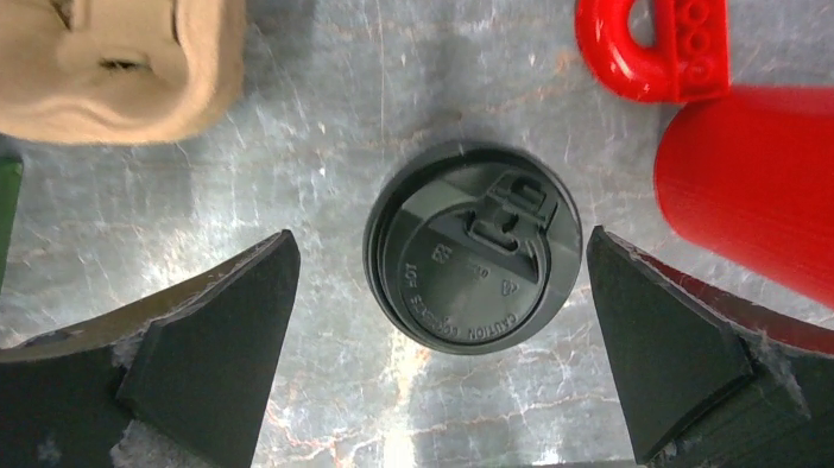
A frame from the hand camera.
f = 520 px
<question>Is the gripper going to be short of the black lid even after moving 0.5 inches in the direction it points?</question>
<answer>yes</answer>
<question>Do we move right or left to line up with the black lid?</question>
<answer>right</answer>
